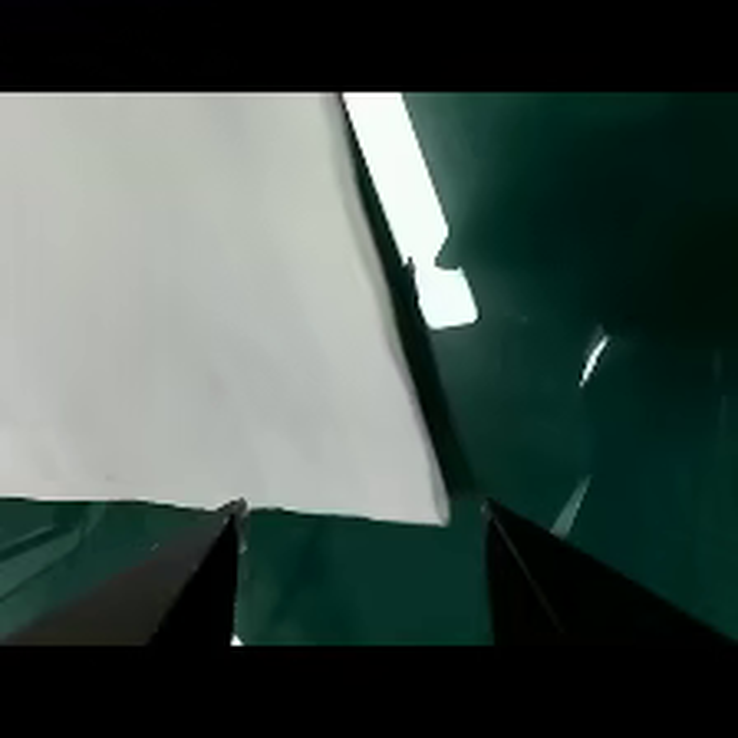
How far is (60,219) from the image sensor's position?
0.747 ft

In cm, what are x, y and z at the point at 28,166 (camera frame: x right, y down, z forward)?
(-8.6, -7.2, 22.2)

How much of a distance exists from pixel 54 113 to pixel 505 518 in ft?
0.53

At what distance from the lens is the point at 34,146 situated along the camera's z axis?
217mm

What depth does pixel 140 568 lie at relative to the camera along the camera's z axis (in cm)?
12.9

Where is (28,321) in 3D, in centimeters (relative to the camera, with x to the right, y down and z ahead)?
(-9.9, -3.0, 25.7)

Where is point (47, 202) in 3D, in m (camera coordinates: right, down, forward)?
(-0.082, -0.062, 0.226)

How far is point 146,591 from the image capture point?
12.0cm

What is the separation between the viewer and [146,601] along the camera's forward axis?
116 mm

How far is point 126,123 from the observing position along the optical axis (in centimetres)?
20.1

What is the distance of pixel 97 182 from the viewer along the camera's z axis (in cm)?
21.5

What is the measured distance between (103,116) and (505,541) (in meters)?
0.15

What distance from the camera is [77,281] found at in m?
0.24

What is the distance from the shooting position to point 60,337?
0.26 metres

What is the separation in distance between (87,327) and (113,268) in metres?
0.03
